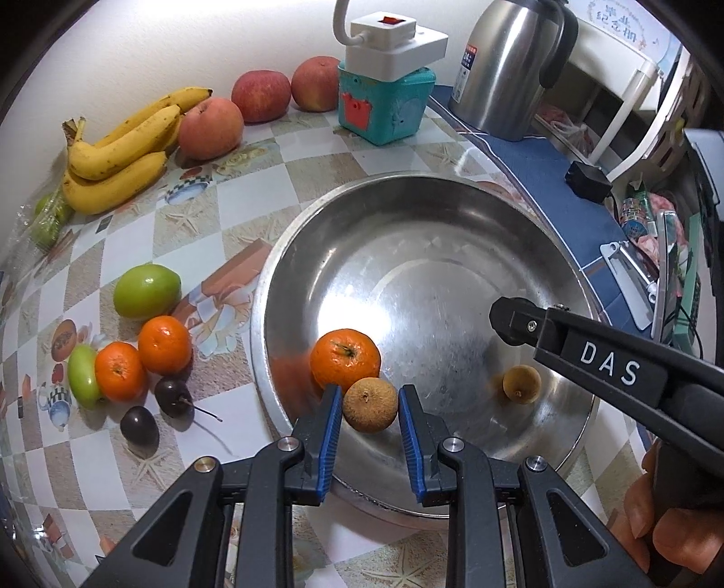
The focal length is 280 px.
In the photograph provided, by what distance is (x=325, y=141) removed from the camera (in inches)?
9.58

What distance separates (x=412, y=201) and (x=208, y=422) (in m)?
0.210

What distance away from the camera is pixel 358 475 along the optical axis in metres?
0.123

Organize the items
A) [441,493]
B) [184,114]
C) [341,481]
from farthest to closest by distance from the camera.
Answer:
1. [184,114]
2. [341,481]
3. [441,493]

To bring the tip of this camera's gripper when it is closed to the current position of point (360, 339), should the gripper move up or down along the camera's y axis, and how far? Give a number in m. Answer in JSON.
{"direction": "up", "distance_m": 0.024}

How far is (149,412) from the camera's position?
130 millimetres

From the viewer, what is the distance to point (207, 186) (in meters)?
0.207

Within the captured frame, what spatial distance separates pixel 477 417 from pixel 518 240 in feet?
0.468

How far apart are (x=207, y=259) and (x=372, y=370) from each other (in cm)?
14.7

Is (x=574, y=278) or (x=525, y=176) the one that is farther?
(x=525, y=176)

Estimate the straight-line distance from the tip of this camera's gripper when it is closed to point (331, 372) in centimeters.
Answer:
2.0

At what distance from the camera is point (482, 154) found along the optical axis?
0.264 m

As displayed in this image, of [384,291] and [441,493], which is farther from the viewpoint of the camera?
[384,291]

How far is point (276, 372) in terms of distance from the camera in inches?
5.13

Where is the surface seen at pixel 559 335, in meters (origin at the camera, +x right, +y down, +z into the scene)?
(0.062, 0.006, 0.073)

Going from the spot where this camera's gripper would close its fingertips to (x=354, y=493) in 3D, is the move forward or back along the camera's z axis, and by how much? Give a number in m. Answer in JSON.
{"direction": "back", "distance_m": 0.022}

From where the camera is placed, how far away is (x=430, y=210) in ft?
0.665

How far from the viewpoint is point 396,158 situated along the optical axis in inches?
9.56

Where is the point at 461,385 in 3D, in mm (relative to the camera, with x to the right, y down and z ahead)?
(60, 43, 166)

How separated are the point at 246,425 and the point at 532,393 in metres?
0.174

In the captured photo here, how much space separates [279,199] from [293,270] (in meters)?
0.088

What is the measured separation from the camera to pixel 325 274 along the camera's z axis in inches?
7.03

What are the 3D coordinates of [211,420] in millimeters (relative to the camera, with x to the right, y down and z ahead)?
(-94, 62, 142)

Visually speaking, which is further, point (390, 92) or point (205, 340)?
point (390, 92)

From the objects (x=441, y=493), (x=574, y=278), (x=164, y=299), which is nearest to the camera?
(x=441, y=493)

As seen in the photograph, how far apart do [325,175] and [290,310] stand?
0.456 ft

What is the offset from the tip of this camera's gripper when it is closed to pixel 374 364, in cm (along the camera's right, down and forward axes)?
(0.4, -1.1, 1.1)
